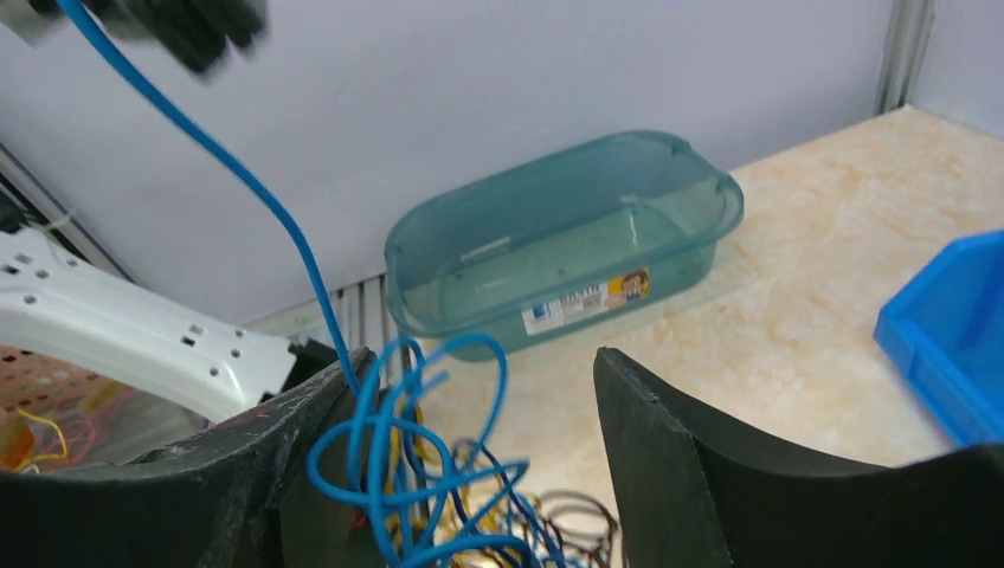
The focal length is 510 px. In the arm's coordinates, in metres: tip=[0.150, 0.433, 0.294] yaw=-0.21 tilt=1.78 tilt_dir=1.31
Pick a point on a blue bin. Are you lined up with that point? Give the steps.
Blue bin: at (939, 330)
Going straight down, the gripper lands: below the picture
Gap right in the picture ≈ 0.289 m
Gap up in the picture ≈ 0.175 m
Picture right, in the arm's axes = (cos(yaw), sin(yaw)) = (cos(-0.21), sin(-0.21)) = (0.978, -0.208)
Picture up, in the arm's axes = (-sin(yaw), cos(yaw)) = (0.208, 0.978)
Move = gap right * picture right + gap up * picture up = 0.289 * (0.978, -0.208) + 0.175 * (0.208, 0.978) = (0.319, 0.111) m
New position = tip + move = (0.150, 0.433) + (0.319, 0.111) = (0.469, 0.544) m
Length of the move = sqrt(0.319^2 + 0.111^2) = 0.338 m
Lined up (within 0.02 m)? 0.338 >= 0.02, so no
